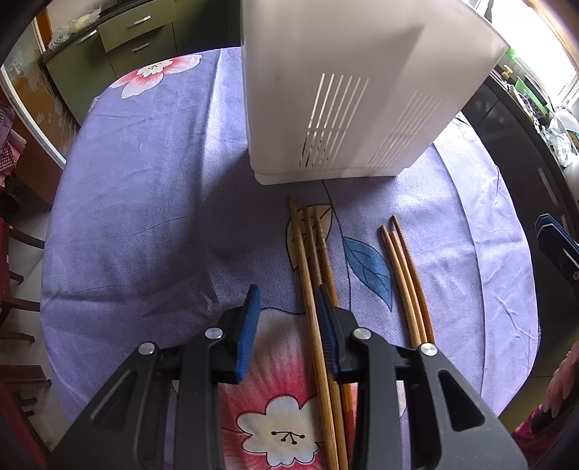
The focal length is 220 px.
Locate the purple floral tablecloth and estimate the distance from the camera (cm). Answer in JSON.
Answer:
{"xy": [143, 217], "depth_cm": 14.4}

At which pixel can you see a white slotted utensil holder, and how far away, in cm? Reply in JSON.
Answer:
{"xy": [347, 108], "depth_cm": 9.7}

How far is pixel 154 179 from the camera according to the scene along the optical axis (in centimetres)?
15.5

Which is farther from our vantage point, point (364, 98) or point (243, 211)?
point (243, 211)

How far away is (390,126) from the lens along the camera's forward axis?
11.3cm

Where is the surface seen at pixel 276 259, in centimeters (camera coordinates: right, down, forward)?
(-0.8, 1.6, 14.5)

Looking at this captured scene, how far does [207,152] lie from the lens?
0.549ft

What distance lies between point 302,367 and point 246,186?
0.132 metres

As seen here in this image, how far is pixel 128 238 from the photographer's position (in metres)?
0.136

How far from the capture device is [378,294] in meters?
0.143

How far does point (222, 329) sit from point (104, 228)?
14.1 cm

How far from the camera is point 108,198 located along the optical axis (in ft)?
0.475

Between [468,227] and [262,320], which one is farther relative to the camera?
[468,227]

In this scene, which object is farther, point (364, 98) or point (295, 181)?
point (295, 181)

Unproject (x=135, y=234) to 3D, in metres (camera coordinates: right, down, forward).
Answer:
(-0.115, -0.001, 0.138)

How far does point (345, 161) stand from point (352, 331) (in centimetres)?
11.2

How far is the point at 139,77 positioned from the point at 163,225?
0.273 m

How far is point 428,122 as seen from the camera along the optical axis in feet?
0.359

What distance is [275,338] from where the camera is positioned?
12.8 cm
